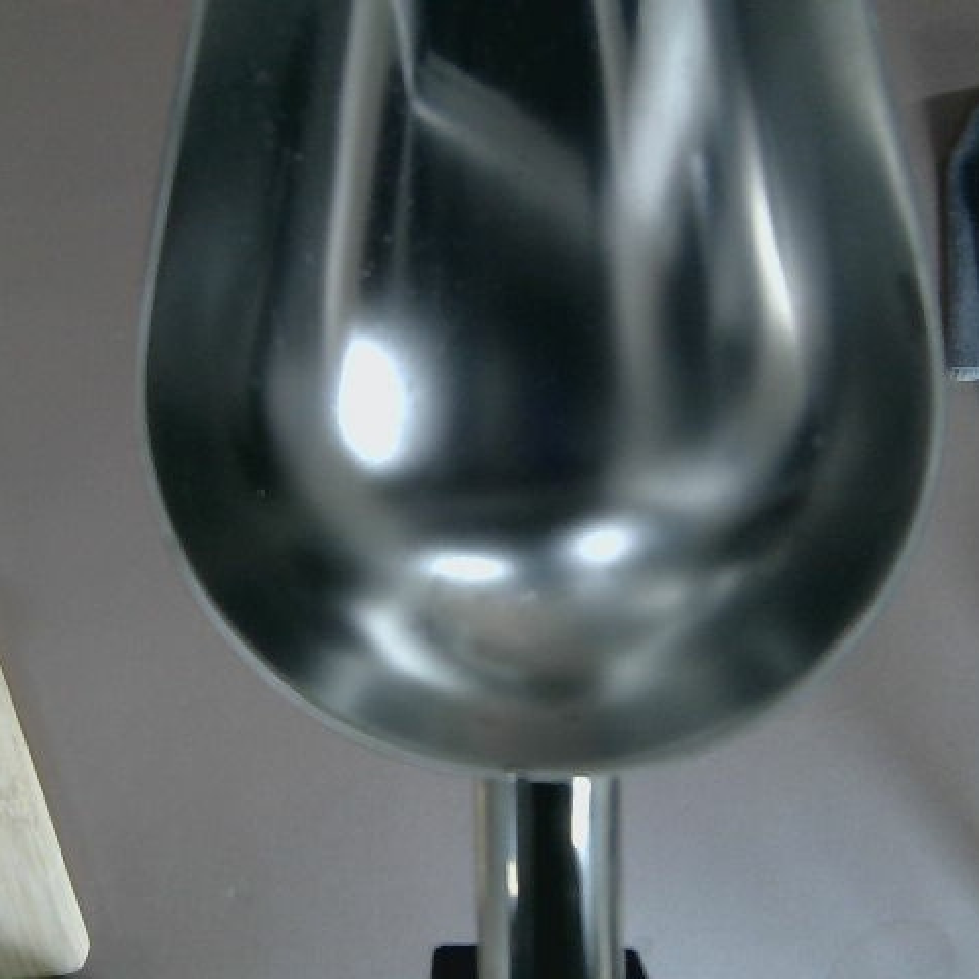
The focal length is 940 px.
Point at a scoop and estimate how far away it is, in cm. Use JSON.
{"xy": [533, 370], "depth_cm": 13.8}
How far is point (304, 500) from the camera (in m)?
0.137
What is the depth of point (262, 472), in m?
0.137
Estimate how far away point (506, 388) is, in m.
0.138
